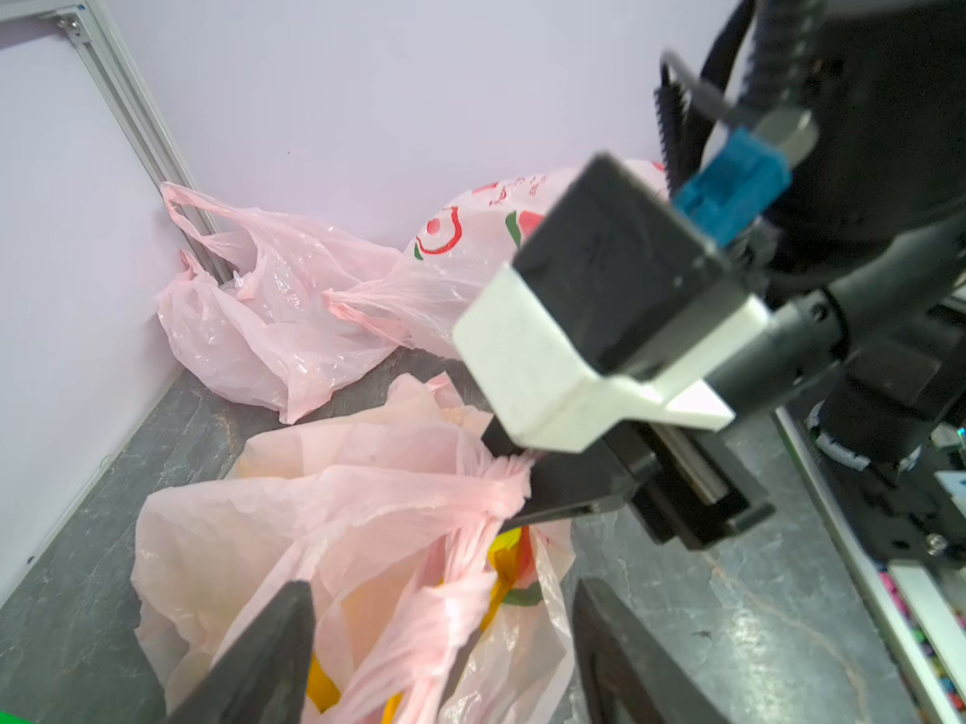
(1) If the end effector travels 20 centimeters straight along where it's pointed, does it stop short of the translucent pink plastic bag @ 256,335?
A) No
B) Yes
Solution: B
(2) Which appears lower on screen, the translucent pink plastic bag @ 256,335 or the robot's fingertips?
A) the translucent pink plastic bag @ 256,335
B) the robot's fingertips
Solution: B
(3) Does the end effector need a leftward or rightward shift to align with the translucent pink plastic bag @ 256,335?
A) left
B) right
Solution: A
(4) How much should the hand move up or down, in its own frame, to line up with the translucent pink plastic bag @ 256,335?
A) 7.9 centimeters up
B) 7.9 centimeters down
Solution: B
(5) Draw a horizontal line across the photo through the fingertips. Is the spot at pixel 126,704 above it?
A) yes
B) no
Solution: B
